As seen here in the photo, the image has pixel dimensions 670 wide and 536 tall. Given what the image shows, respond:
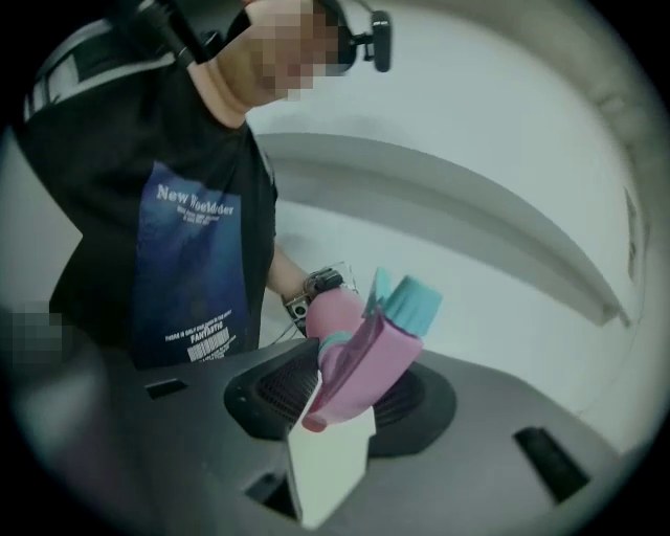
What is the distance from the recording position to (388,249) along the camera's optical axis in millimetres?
474

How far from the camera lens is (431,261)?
452 millimetres

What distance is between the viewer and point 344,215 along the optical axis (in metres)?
0.490

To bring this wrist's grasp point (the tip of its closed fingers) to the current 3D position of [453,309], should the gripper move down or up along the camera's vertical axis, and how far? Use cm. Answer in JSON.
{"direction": "down", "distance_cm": 9.8}

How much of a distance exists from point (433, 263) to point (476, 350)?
390mm

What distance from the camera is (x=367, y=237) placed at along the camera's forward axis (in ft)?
1.585

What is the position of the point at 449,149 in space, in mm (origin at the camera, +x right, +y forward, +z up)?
(251, 271, 259)

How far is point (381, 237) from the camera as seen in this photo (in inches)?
18.72

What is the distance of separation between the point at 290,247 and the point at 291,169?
28.4 cm

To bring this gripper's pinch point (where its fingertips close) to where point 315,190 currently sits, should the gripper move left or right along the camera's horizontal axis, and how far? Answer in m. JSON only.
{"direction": "left", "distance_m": 0.069}

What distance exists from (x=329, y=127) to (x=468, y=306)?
67.0cm

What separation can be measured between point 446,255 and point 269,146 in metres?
0.656

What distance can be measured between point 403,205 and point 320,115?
344 mm

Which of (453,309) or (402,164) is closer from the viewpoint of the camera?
(402,164)

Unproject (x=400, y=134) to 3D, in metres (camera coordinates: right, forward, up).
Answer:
(0.140, 0.290, 0.294)

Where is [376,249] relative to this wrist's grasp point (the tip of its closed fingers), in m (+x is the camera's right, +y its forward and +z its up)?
(0.123, 0.375, 0.096)

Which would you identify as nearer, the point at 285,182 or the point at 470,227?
the point at 470,227

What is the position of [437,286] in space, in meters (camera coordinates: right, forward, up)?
(0.311, 0.455, -0.072)

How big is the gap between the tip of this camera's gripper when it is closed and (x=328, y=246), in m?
0.417

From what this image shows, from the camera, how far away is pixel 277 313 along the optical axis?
571mm

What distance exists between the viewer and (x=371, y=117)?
0.981ft

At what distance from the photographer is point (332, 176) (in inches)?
19.09

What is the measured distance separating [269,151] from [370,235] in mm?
444

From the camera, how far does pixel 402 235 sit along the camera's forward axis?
0.463m
